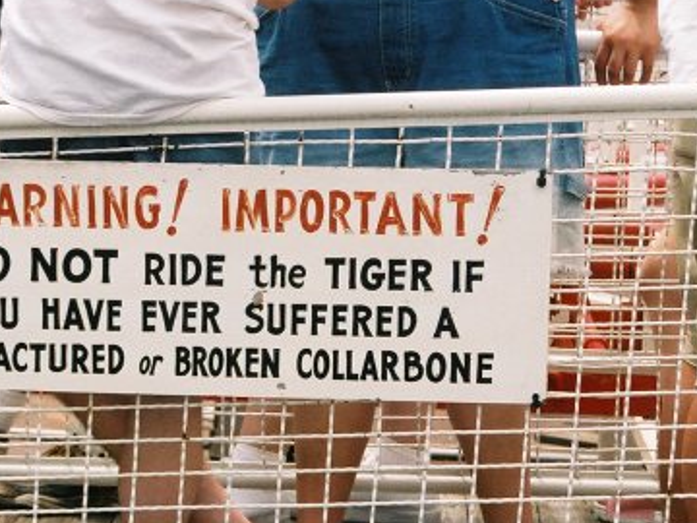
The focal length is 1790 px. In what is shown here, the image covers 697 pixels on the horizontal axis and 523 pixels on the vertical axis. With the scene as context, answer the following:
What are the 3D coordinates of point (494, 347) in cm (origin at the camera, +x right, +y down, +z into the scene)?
(21, 12, 260)

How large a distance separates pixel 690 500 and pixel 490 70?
2.59 feet

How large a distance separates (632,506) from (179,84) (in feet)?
6.28

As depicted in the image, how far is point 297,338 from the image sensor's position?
8.47 ft

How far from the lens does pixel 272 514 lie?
13.4ft

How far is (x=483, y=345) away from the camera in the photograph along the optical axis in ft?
8.54

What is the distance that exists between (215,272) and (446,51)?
2.33 feet

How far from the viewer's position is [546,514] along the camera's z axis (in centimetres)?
428

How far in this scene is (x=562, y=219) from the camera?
2.59 m

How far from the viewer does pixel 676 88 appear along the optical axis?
2553mm

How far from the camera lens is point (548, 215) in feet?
8.39

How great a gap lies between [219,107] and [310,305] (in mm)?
311

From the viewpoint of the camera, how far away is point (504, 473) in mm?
3043

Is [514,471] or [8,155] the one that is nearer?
[8,155]

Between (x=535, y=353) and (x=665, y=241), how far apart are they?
0.59 m

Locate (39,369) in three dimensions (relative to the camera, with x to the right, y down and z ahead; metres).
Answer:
(-0.45, 0.16, 2.59)

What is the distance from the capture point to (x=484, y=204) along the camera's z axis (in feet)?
8.38

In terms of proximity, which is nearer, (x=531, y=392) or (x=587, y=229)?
(x=531, y=392)

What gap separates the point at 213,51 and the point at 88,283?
1.27ft

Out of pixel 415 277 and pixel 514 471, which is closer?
pixel 415 277

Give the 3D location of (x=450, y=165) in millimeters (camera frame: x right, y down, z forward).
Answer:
(150, -141, 2656)
